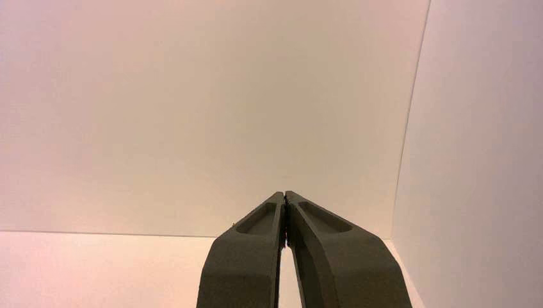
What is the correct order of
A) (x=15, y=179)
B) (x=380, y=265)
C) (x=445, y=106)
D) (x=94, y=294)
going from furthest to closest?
(x=15, y=179), (x=94, y=294), (x=445, y=106), (x=380, y=265)

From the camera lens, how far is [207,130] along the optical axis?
1.559 feet

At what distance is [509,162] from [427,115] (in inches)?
5.88

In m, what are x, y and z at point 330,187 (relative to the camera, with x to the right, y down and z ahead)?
(0.117, 0.060, 0.509)

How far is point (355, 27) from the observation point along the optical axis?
416 millimetres

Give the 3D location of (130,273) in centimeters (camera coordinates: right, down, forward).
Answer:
(-23.9, 20.5, 47.2)

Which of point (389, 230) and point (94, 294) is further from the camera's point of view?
point (389, 230)

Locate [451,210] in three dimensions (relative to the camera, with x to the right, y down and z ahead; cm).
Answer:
(24.9, 7.5, 36.5)

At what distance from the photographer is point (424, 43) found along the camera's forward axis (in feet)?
1.36

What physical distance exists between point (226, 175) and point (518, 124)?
1.335 ft

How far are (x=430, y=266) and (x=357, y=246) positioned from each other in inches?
16.61

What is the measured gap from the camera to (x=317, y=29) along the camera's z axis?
417mm

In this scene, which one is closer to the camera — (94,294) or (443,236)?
(443,236)

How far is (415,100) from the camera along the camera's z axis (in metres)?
0.44

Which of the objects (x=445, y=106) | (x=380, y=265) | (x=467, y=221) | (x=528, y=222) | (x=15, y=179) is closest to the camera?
(x=380, y=265)

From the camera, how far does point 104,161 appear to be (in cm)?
50.0

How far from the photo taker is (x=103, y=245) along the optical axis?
533mm

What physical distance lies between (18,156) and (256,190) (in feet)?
1.46

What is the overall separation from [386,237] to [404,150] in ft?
0.61

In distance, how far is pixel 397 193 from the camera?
50.3 cm

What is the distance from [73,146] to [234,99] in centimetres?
31.0

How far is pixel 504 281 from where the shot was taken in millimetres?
287

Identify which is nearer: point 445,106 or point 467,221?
point 467,221
